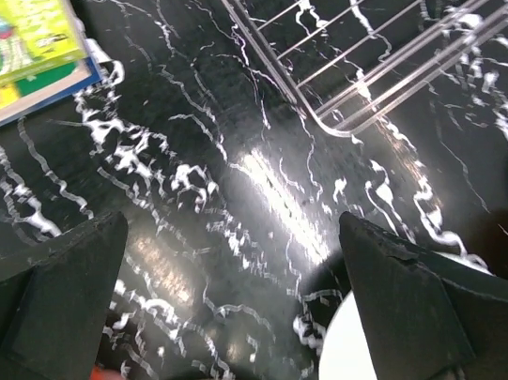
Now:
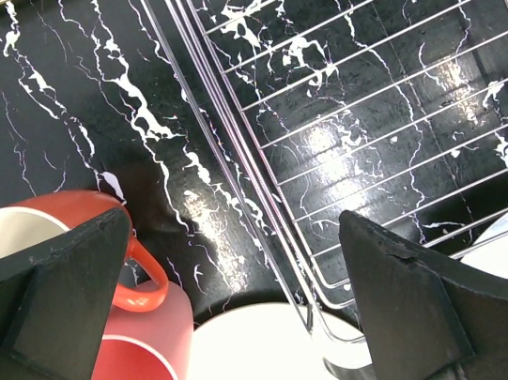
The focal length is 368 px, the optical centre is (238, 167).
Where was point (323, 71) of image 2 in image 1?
[206, 190]
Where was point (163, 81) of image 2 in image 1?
[72, 214]
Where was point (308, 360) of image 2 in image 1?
out of view
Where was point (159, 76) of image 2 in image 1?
[67, 210]
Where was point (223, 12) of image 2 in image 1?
[115, 153]
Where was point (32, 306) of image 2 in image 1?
on the gripper
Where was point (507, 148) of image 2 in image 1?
hidden
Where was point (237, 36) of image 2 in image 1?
[130, 170]
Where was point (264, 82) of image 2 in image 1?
[158, 204]
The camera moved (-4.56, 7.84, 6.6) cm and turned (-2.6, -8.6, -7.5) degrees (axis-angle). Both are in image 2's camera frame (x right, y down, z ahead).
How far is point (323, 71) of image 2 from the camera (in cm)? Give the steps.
Same point in image 1: (206, 190)
Lens distortion: small
With the camera's turn undone = (206, 190) rotated by (2.6, 8.6, 7.5) degrees = (260, 173)
Shift in y = 173 − 71 = 102 px
Pixels from centre = 173 − 167 = 6 px
Depth = (focal length × move down − pixels from centre × move ahead) ÷ shift = (368 × 7.84 − 6 × 6.6) ÷ 102 = (2885.12 − 39.6) ÷ 102 = 2845.52 ÷ 102 = 27.9 cm
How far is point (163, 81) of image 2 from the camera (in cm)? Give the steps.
Same point in image 1: (72, 214)
Lens distortion: small
With the camera's turn undone = (72, 214) rotated by (2.6, 8.6, 7.5) degrees = (132, 178)
Shift in y = 178 − 81 = 97 px
Pixels from centre = 178 − 167 = 11 px
Depth = (focal length × move down − pixels from centre × move ahead) ÷ shift = (368 × 7.84 − 11 × 6.6) ÷ 97 = (2885.12 − 72.6) ÷ 97 = 2812.52 ÷ 97 = 29.0 cm
